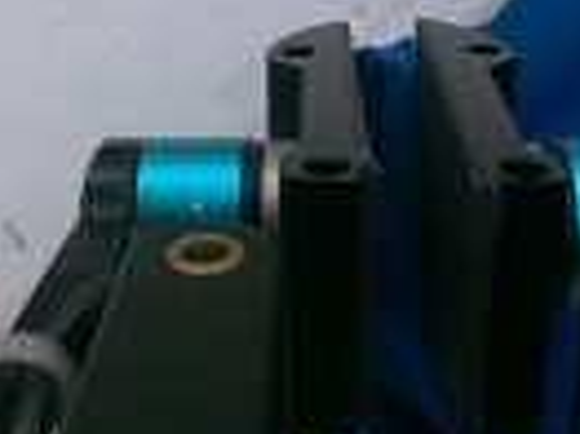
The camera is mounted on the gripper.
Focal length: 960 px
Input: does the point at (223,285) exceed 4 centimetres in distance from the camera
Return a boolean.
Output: True
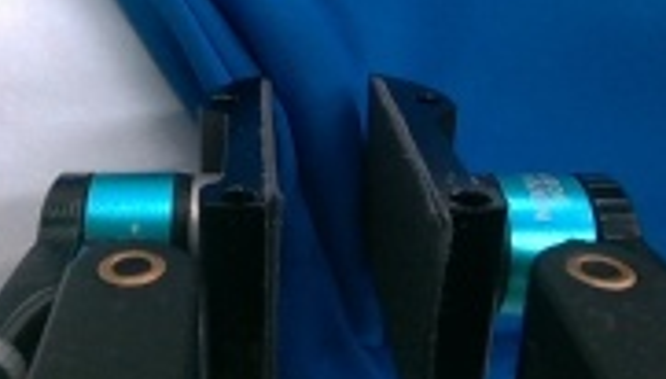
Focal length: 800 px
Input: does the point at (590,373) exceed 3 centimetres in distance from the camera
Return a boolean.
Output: True
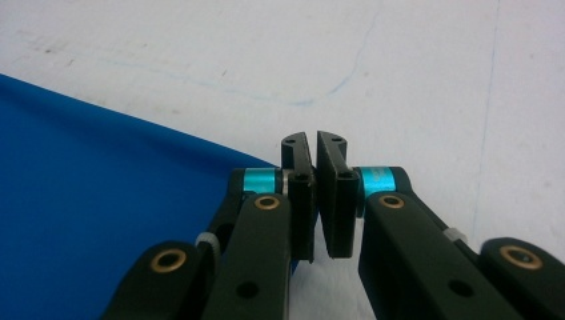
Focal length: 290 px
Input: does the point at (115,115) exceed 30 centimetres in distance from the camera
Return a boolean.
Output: False
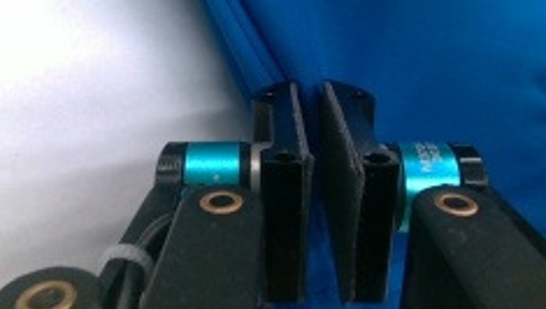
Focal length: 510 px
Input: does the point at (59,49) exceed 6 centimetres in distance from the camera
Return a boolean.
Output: True
